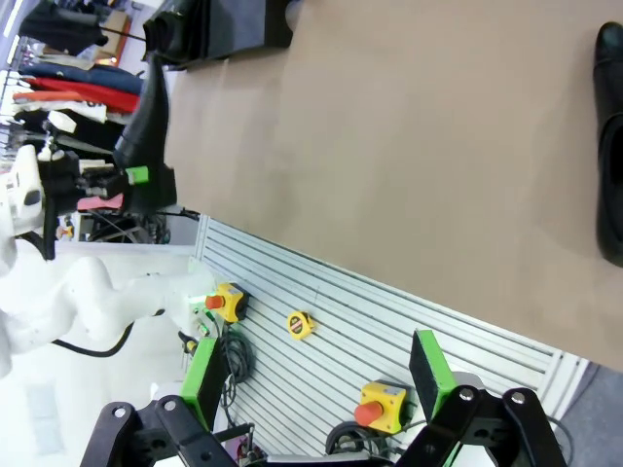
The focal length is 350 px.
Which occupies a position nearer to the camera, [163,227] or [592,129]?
[592,129]

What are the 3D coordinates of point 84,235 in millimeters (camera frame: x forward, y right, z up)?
(3048, -2272, 34)

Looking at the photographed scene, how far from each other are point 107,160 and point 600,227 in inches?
77.52

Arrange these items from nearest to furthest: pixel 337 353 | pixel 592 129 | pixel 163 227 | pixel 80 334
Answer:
pixel 592 129, pixel 337 353, pixel 80 334, pixel 163 227

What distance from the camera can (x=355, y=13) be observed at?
20.36 inches

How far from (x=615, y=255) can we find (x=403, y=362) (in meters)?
0.43

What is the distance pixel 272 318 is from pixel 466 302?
535 millimetres

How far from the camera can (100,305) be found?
709 mm

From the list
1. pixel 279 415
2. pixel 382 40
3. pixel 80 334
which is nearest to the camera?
pixel 382 40

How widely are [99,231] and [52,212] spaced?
3.28 m

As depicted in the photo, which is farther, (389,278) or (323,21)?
(323,21)

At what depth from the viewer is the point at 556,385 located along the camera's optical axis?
1.349 feet

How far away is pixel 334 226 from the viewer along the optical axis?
1.786 feet

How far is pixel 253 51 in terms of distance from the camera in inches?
27.62

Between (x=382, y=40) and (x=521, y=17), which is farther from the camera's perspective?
(x=382, y=40)

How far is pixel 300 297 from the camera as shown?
0.78 m

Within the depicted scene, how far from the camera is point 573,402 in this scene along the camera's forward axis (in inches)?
15.43

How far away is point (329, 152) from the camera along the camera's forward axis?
554 millimetres

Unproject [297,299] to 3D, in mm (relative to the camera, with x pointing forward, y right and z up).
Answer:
(785, -30, -134)

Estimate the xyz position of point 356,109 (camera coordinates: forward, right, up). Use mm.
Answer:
(519, 71, 200)

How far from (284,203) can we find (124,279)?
5.272 feet

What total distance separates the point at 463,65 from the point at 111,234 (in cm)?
363.0

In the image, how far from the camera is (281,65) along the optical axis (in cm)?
63.8
